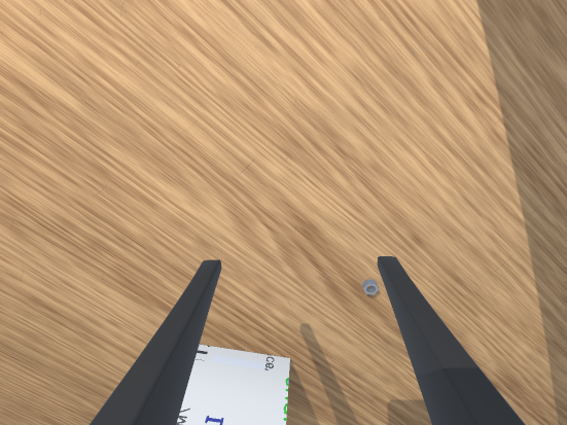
the nut forward offset from the jaw tips along the tool axis: 6.8 centimetres
the box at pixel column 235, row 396 forward offset from the jaw tips along the tool axis: 3.6 centimetres
point column 297, row 137 forward offset from the jaw tips along the tool axis: 7.3 centimetres
point column 86, row 284 forward offset from the jaw tips along the tool axis: 7.8 centimetres
point column 91, row 13 forward offset from the jaw tips along the tool axis: 7.8 centimetres
